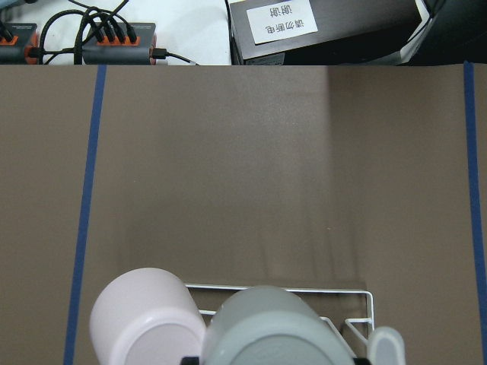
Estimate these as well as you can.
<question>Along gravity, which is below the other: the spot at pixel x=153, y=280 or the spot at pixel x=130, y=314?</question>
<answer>The spot at pixel x=153, y=280 is lower.</answer>
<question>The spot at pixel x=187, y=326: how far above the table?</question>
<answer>It's 15.3 cm up.</answer>
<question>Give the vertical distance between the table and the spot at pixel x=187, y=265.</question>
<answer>It's 0.0 cm up.</answer>
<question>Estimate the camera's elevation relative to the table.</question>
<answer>It's 36.1 cm up.</answer>
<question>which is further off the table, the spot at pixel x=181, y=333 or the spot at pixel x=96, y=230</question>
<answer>The spot at pixel x=181, y=333 is higher.</answer>
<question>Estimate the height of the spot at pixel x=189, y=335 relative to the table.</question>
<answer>It's 15.2 cm up.</answer>
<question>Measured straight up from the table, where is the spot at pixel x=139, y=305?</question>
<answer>Its height is 15.1 cm.</answer>
